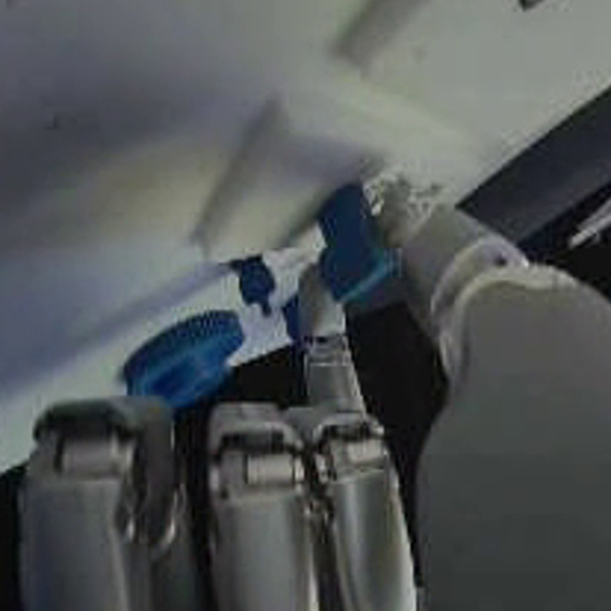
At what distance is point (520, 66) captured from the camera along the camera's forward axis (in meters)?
0.109

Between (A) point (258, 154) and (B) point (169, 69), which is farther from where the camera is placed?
(A) point (258, 154)

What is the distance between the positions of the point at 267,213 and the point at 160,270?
39 mm

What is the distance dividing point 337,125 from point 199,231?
0.049 meters

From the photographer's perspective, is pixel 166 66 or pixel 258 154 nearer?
pixel 166 66

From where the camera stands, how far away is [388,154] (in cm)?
12.9

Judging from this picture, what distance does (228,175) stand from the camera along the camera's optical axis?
107 millimetres

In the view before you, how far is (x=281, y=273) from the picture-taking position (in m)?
0.199

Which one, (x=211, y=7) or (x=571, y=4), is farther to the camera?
(x=571, y=4)

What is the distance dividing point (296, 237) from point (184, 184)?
0.176 ft

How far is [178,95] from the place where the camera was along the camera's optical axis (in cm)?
7.7

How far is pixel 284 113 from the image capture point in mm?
95

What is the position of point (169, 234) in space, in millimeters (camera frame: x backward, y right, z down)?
(-117, -40, -17)

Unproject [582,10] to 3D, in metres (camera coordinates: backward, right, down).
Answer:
(-0.089, 0.076, -0.075)

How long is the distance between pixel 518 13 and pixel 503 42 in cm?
1.0

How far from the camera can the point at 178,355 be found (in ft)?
0.579

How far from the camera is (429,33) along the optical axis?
0.273 ft

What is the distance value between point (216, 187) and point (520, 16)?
0.290 feet

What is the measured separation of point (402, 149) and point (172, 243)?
0.254 ft

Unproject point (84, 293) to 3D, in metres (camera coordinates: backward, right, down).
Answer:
(-0.116, -0.067, -0.004)

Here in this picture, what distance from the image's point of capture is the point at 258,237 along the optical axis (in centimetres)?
13.3
